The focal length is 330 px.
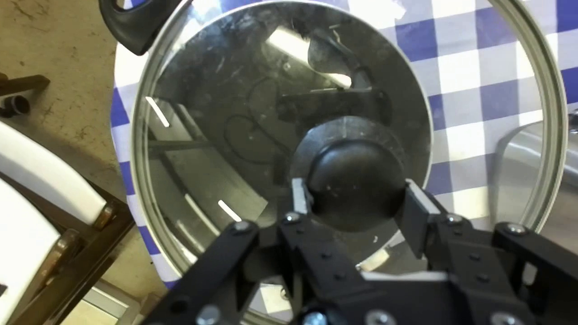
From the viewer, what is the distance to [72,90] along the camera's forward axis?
1104 millimetres

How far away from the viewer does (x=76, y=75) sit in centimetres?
109.2

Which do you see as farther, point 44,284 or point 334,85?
point 44,284

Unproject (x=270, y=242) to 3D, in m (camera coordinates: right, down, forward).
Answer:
(-0.007, 0.028, 0.118)

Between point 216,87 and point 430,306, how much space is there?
0.513ft

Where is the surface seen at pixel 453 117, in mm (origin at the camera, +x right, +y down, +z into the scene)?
(187, -53, 378)

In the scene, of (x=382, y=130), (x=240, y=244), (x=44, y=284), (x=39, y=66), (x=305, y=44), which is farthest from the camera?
(x=39, y=66)

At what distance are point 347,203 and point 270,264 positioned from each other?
53mm

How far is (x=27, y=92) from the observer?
110.0 cm

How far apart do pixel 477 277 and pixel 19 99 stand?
139.2cm

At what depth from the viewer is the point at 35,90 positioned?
3.609 feet

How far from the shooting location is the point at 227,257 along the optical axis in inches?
4.01

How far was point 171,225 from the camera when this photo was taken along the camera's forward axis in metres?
0.210

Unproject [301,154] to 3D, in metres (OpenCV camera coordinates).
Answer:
(0.006, -0.005, 0.166)

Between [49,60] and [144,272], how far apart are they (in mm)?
875

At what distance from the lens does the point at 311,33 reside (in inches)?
7.29

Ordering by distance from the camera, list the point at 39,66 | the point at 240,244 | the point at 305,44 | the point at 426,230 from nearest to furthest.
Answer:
the point at 240,244 < the point at 426,230 < the point at 305,44 < the point at 39,66

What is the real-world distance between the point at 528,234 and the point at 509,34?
0.328 meters

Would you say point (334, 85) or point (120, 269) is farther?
point (120, 269)

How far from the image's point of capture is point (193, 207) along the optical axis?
0.209 meters

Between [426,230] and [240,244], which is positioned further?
[426,230]

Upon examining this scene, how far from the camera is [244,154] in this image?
202mm

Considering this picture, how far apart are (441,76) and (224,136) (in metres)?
0.278
